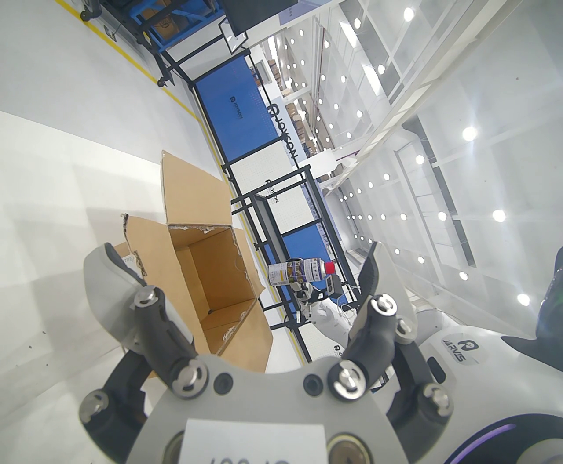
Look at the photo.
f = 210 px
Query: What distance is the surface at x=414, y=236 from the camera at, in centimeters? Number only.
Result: 529.4
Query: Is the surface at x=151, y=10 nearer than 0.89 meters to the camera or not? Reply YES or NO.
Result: NO.
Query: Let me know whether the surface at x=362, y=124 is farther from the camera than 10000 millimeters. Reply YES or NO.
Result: NO.
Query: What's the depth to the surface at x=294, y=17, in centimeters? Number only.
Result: 290.5
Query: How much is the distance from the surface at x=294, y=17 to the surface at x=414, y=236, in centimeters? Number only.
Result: 522.6
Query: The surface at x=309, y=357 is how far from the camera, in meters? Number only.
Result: 3.335
